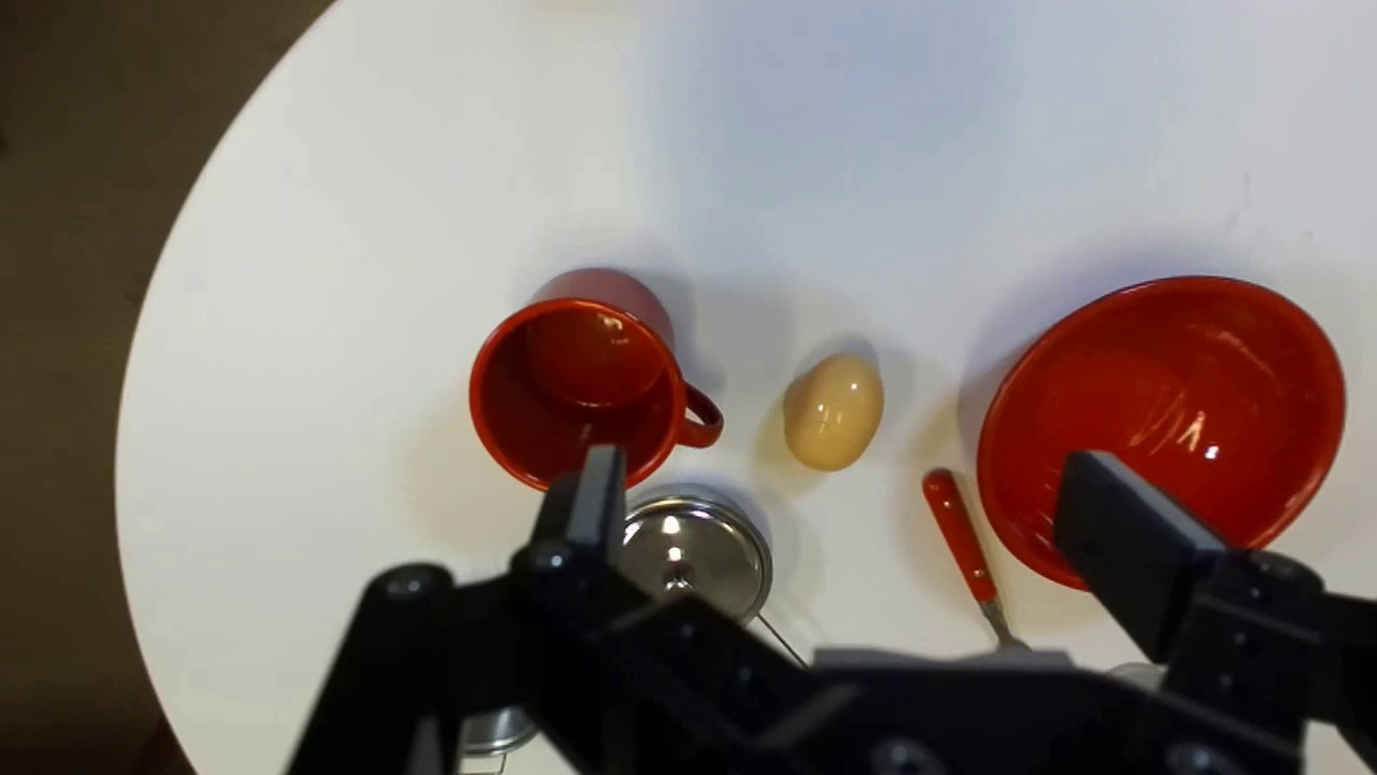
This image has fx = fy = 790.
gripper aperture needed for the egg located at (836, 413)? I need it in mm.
58 millimetres
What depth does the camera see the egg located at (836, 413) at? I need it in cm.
38.2 centimetres
